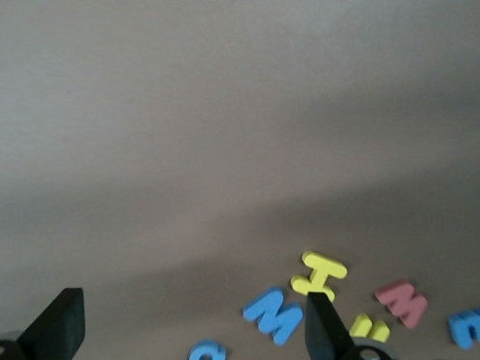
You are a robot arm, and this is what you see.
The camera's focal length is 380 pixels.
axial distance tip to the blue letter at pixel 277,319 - 10.6 cm
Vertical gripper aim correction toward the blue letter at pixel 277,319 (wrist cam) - Down
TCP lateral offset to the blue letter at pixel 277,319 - Right by 5.3 cm
